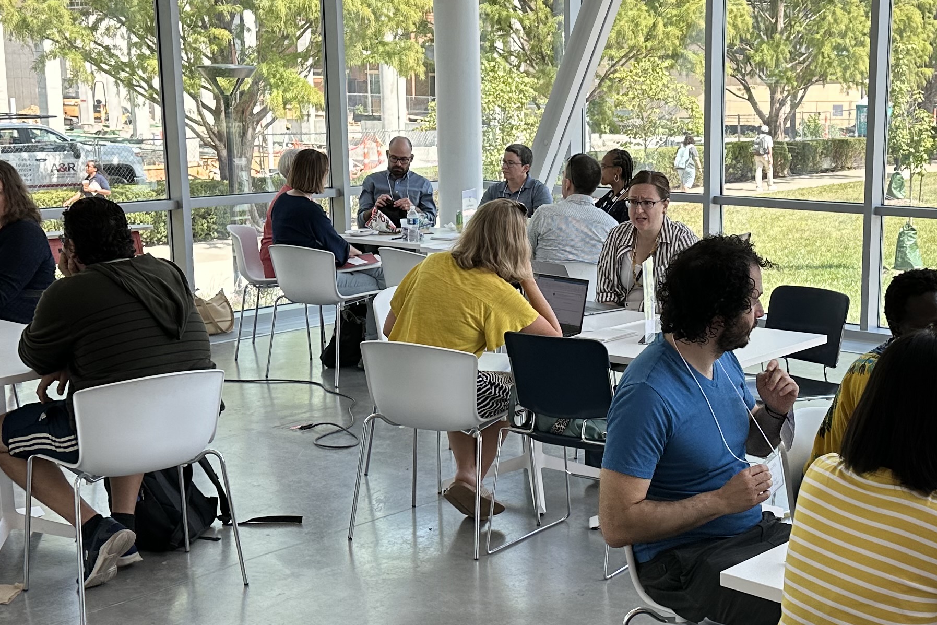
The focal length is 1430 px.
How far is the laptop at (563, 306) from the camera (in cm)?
617.2
